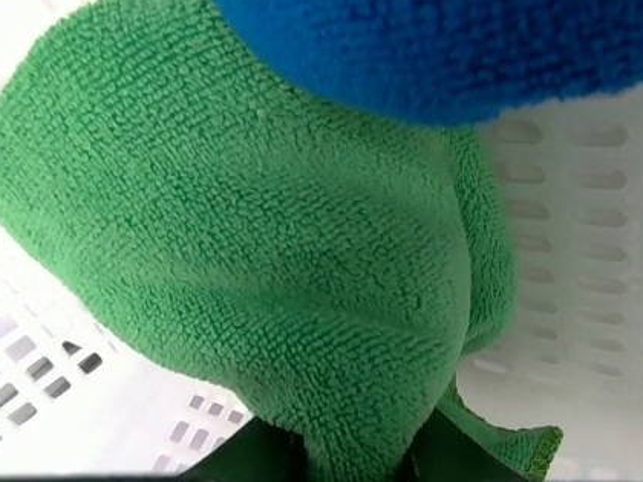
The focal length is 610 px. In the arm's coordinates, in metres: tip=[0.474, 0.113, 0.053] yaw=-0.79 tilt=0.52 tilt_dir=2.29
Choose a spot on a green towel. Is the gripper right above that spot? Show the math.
Green towel: pixel (251, 237)
Where the gripper would land: (427, 269)
Gap right in the picture ≈ -0.006 m
Gap up in the picture ≈ 0.058 m
Picture right, in the arm's axes = (cos(yaw), sin(yaw)) = (cos(-0.79), sin(-0.79)) = (0.704, -0.710)
Picture up, in the arm's axes = (-sin(yaw), cos(yaw)) = (0.710, 0.704)
Move = gap right × picture right + gap up × picture up = -0.006 × (0.704, -0.710) + 0.058 × (0.710, 0.704) = (0.037, 0.045) m
New position = tip + move = (0.474, 0.113) + (0.037, 0.045) = (0.511, 0.158) m
Length of the move = √(0.037² + 0.045²) = 0.058 m
Lined up (within 0.02 m)? 0.058 ≥ 0.02, so no
